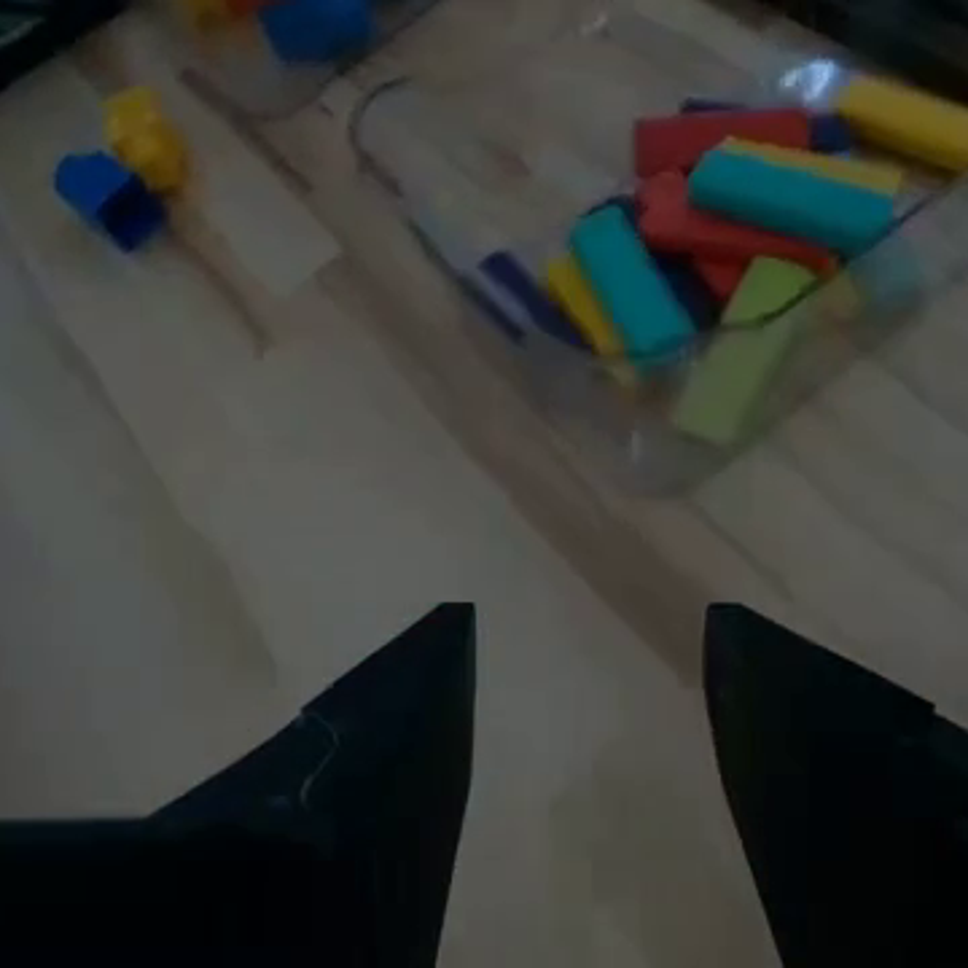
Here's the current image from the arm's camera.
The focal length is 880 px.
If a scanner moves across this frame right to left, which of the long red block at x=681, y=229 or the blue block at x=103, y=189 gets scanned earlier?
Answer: the long red block
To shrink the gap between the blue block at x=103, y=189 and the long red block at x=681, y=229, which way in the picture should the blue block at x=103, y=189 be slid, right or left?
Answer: right
